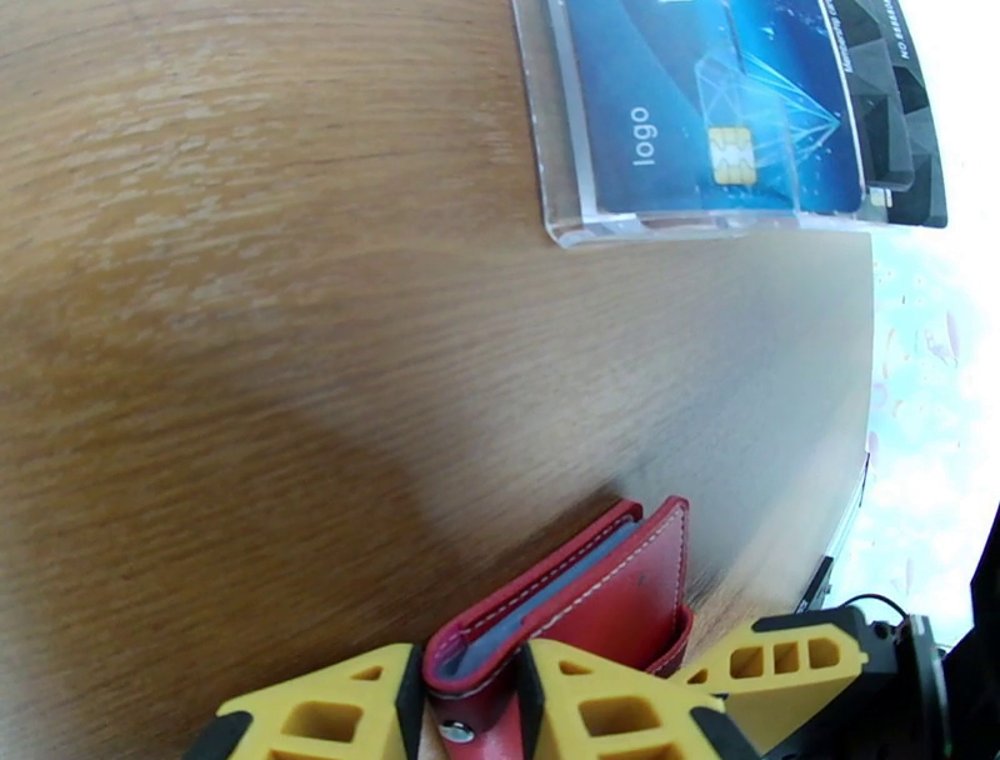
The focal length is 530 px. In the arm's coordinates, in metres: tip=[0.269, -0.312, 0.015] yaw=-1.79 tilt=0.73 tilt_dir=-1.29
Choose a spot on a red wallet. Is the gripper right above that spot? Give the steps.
Red wallet: pixel (600, 599)
Spot straight below the gripper: (490, 652)
Error right in the picture ≈ 0.025 m
Error up in the picture ≈ 0.004 m
Picture right, in the arm's axes = (cos(yaw), sin(yaw)) = (cos(-1.79), sin(-1.79)) = (-0.217, -0.976)
Picture up, in the arm's axes = (-sin(yaw), cos(yaw)) = (0.976, -0.217)
Move = error right · picture right + error up · picture up = 0.025 · (-0.217, -0.976) + 0.004 · (0.976, -0.217) = (-0.002, -0.025) m
New position = tip + move = (0.269, -0.312) + (-0.002, -0.025) = (0.267, -0.337) m
Distance to move = √((-0.002)² + (-0.025)²) = 0.025 m
Lined up (within 0.02 m)? 0.025 ≥ 0.02, so no
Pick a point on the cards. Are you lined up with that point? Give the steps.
Cards: pixel (700, 113)
Spot straight below the gripper: (490, 652)
Error right in the picture ≈ 0.029 m
Error up in the picture ≈ 0.099 m
Picture right, in the arm's axes = (cos(yaw), sin(yaw)) = (cos(-1.79), sin(-1.79)) = (-0.217, -0.976)
Picture up, in the arm's axes = (-sin(yaw), cos(yaw)) = (0.976, -0.217)
Move = error right · picture right + error up · picture up = 0.029 · (-0.217, -0.976) + 0.099 · (0.976, -0.217) = (0.090, -0.050) m
New position = tip + move = (0.269, -0.312) + (0.090, -0.050) = (0.359, -0.362) m
Distance to move = √(0.090² + (-0.050)²) = 0.103 m
Lined up (within 0.02 m)? 0.103 ≥ 0.02, so no
